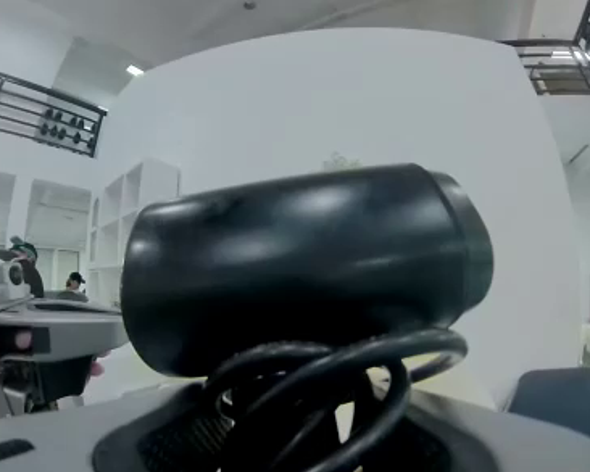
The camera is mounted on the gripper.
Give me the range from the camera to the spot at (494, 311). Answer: It's 24.0 inches away.
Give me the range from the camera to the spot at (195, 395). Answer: It's 2.9 inches away.
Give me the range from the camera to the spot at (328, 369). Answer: It's 2.6 inches away.
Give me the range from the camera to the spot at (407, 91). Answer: It's 33.0 inches away.
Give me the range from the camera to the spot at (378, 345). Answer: It's 2.7 inches away.
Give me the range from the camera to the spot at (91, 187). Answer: It's 99.2 inches away.
